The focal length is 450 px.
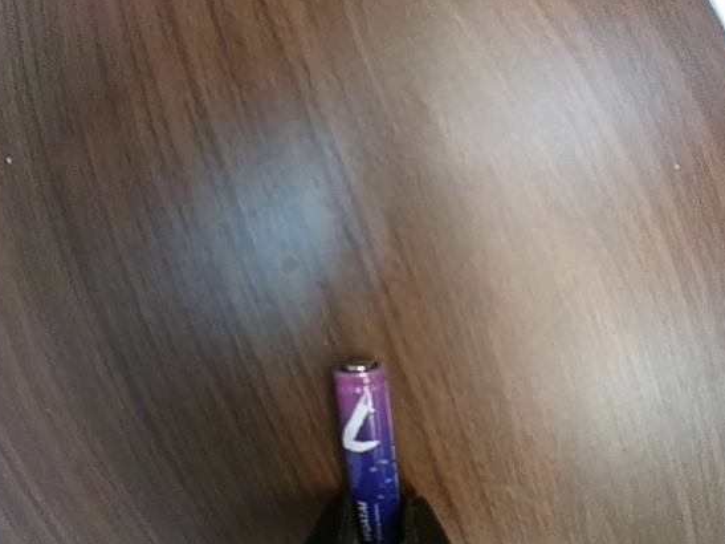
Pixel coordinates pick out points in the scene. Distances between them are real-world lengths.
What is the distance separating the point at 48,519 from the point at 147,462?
5.2cm

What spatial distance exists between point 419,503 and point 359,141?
0.251 feet

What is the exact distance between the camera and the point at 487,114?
8.7 cm

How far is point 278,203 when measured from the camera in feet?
0.30

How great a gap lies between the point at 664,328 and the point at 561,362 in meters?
0.03

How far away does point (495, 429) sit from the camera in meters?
0.09

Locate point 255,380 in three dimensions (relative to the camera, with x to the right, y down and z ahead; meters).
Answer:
(-0.023, 0.023, 0.093)

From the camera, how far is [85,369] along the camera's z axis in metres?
0.10

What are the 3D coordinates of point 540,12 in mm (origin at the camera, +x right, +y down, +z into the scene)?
(40, -60, 85)

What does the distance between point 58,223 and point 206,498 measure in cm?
7.7

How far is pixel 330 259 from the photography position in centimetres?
9.1

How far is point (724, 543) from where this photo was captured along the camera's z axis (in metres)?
0.09

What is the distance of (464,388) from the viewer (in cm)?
9.1

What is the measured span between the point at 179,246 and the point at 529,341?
0.08 m

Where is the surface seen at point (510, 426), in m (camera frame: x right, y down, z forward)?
(0.033, 0.034, 0.090)

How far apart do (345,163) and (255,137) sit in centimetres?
2.0

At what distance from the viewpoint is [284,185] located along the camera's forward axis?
0.297 feet

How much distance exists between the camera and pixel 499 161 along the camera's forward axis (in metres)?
0.09
